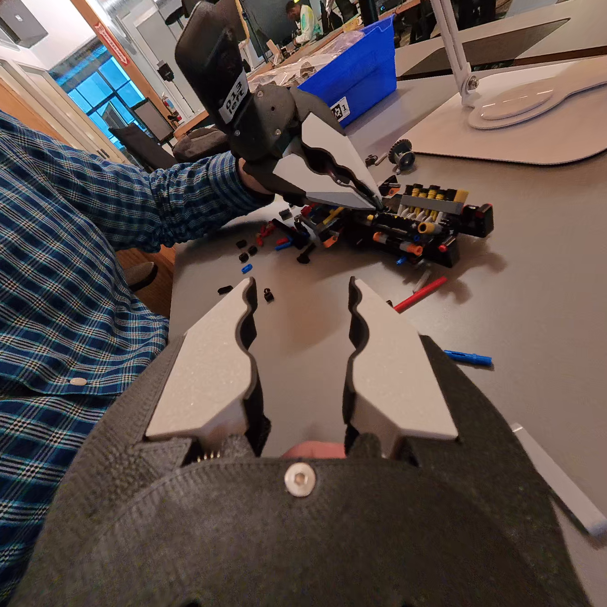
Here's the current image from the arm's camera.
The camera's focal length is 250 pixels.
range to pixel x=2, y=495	15.9 centimeters
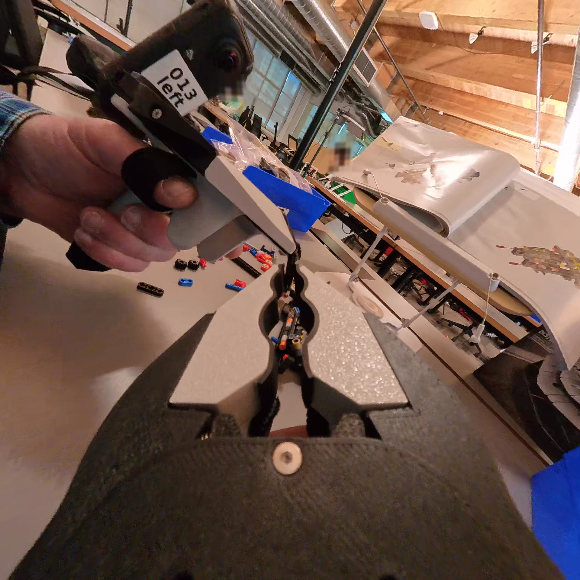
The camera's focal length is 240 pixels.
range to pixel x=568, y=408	40.1 centimeters
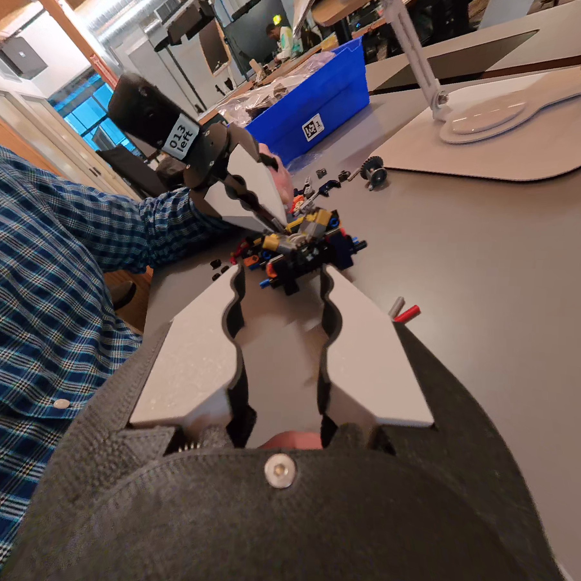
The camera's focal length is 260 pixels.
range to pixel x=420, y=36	207.0 centimeters
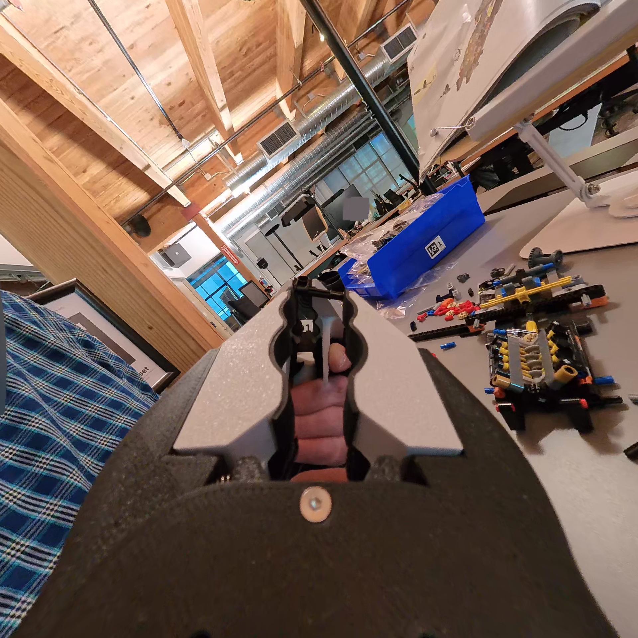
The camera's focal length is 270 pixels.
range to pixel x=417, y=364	8.7 centimeters
